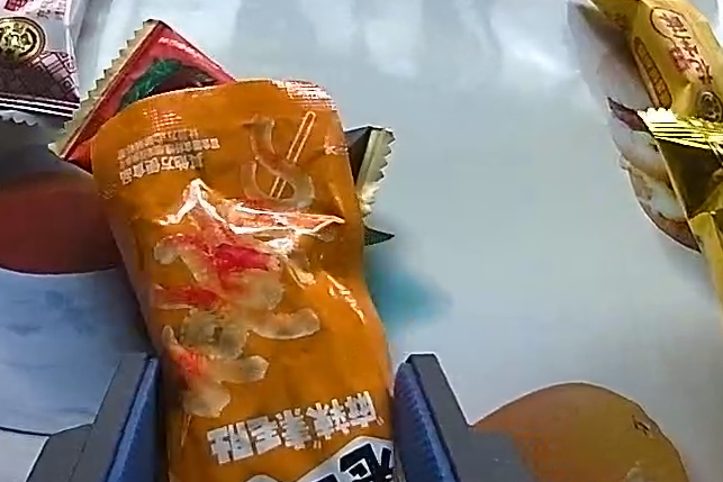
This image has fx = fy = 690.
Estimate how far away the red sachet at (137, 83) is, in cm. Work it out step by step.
Actual span ≈ 3.3 cm
Opposite edges: (70, 126), (196, 47)
Apparent span = √((196 − 70)² + (126 − 47)²) = 149 px
Distance = focal length × actual span ÷ apparent span = 690 × 3.3 ÷ 149 = 15.3 cm
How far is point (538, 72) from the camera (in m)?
0.18
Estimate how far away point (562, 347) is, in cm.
13.8
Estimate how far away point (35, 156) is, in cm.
15.4
